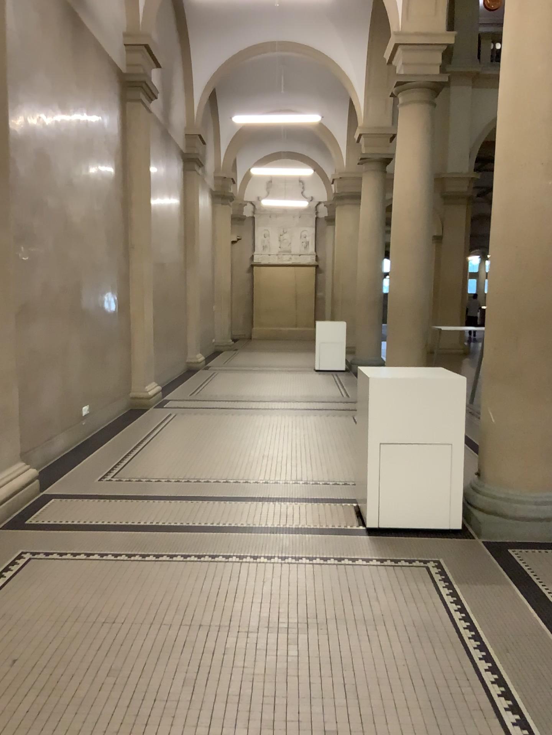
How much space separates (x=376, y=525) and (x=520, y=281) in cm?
177

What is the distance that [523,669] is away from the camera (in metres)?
2.47

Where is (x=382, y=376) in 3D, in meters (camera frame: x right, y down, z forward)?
(0.66, 0.07, 3.86)

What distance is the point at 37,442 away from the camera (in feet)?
15.5

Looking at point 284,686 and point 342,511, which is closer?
point 284,686

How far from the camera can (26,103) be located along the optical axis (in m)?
4.52

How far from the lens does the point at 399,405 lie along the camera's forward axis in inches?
151

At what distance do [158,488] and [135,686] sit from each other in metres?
2.40

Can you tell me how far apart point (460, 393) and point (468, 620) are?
1.45 meters

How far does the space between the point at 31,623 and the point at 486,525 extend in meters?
2.69

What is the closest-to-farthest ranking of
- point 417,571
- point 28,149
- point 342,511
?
point 417,571 < point 342,511 < point 28,149

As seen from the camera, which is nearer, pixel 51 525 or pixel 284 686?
pixel 284 686

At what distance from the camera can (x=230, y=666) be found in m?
2.46

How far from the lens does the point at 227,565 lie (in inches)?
133

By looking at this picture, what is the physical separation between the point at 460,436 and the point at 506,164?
1.70 metres

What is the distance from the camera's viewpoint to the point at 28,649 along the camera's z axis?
2578mm

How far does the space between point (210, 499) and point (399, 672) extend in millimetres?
2261

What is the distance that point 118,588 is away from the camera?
3109mm

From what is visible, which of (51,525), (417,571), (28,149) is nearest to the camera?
(417,571)

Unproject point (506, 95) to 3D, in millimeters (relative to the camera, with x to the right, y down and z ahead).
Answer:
(1387, -1642, 3727)

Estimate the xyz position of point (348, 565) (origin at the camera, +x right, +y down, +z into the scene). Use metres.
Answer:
(0.39, 1.11, 3.39)

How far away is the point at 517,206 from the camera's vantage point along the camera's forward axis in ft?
12.3
